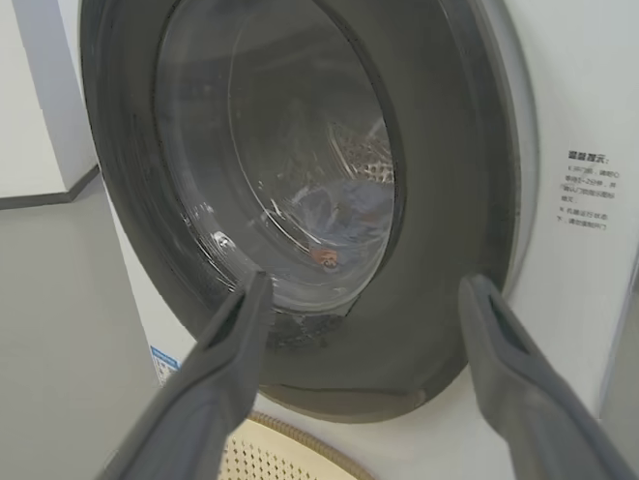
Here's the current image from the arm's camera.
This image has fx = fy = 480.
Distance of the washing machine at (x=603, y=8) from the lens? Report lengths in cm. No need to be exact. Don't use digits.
Twenty-two centimetres
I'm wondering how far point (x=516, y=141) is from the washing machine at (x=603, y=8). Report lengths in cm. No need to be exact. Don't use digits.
Eight centimetres
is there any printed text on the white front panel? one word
Yes
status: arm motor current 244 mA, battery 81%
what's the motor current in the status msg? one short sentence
The arm motor current is 244 mA.
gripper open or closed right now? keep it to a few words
It's open
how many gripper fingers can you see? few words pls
Two fingers
